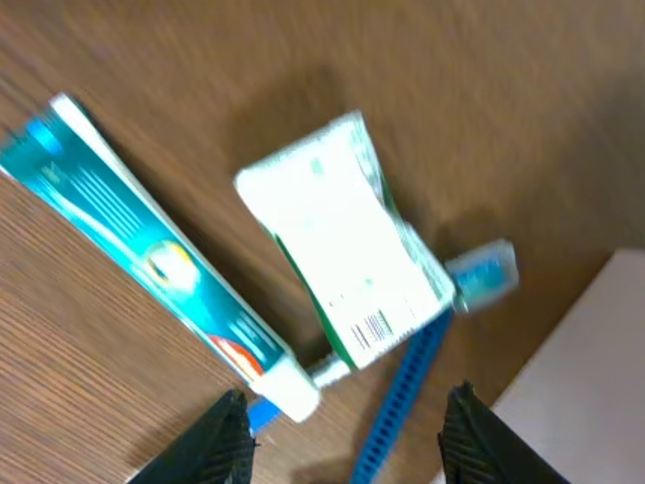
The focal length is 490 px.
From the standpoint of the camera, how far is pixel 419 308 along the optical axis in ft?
0.63

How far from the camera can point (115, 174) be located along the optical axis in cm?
18.1

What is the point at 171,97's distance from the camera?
19.6 centimetres

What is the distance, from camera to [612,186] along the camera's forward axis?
0.868ft

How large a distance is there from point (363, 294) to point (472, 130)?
10.7 centimetres

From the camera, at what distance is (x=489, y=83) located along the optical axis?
0.24 meters

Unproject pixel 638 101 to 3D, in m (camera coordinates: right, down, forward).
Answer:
(0.181, -0.080, 0.268)

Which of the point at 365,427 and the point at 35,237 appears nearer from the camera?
the point at 35,237

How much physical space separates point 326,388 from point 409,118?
0.13 meters

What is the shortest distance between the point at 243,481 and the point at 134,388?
0.403 ft

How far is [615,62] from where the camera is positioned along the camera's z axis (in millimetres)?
262

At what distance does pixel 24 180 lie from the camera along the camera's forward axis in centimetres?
17.8

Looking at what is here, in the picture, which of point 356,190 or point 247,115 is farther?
point 247,115

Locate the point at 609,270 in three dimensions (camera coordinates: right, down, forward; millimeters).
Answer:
(158, 16, 259)

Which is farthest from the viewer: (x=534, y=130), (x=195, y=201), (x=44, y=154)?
(x=534, y=130)

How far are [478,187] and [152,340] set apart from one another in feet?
0.54

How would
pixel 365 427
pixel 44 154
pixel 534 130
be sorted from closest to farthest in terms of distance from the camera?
pixel 44 154
pixel 365 427
pixel 534 130

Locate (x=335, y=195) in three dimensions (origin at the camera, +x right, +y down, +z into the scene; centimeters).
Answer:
(0.5, -1.7, 18.4)

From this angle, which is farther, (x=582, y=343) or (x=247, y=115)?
(x=582, y=343)

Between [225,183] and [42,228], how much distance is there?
6.8cm

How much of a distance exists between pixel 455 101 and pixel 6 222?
0.20 m

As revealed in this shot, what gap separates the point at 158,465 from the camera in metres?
0.07

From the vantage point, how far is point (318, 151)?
18.3 centimetres
